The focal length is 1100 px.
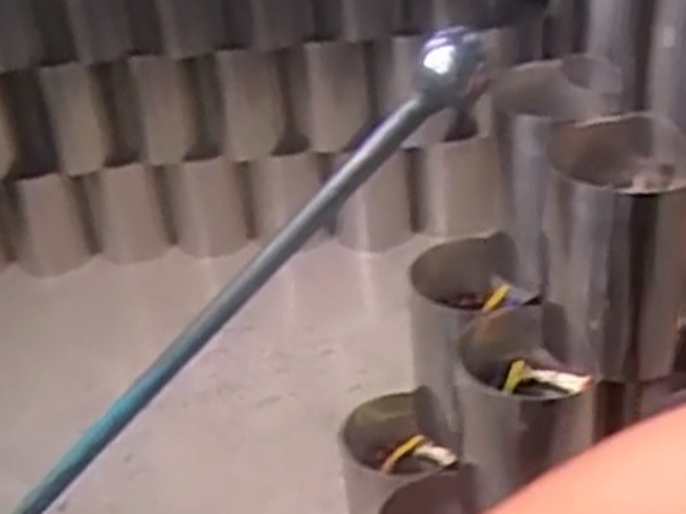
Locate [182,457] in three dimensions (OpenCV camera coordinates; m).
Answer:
(-0.186, 0.232, 1.266)

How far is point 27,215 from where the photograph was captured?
1575 mm

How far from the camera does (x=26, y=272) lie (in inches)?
62.86

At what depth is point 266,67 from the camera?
1464 millimetres

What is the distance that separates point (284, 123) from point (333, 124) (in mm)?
66

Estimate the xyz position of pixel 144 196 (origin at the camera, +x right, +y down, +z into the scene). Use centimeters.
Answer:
(-28.3, -8.6, 157.5)

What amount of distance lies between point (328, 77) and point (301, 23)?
8.2 cm

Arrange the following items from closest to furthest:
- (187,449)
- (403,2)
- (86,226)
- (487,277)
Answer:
(487,277)
(187,449)
(403,2)
(86,226)

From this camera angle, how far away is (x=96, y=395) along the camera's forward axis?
4.564ft

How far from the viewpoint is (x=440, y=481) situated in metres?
0.956

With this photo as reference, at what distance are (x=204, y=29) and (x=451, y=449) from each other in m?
0.683

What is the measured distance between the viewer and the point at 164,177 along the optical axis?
1.581 meters

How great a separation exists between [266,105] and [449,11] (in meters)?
0.276

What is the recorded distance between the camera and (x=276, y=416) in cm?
132.1

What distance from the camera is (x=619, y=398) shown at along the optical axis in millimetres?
818

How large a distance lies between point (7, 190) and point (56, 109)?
0.450ft

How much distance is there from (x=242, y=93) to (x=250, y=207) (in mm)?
185

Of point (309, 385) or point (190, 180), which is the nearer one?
point (309, 385)

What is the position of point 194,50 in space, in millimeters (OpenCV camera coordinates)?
(-195, -273, 1468)

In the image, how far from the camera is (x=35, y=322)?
4.911 ft

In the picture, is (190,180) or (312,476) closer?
(312,476)

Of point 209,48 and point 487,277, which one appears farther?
point 209,48

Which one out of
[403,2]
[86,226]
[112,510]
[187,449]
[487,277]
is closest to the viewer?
[487,277]
